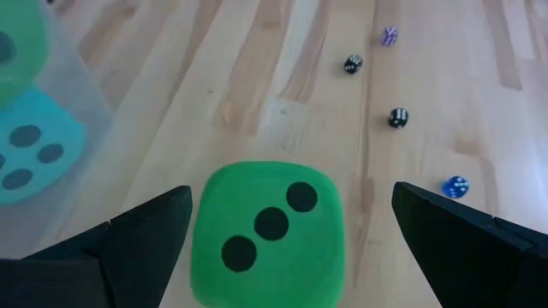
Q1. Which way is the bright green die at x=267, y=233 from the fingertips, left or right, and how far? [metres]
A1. left 0.013 metres

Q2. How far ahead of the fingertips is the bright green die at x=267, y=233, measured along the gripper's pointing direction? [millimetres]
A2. 21 millimetres

